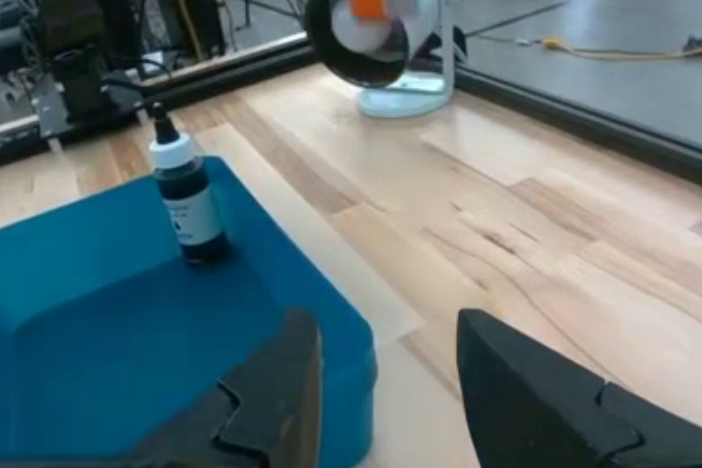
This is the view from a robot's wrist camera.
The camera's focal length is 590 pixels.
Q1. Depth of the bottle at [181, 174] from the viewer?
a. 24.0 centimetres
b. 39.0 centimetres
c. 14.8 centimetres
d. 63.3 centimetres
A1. b

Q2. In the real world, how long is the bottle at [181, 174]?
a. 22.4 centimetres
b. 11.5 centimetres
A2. b

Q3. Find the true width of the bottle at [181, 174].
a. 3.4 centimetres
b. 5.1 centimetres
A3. a

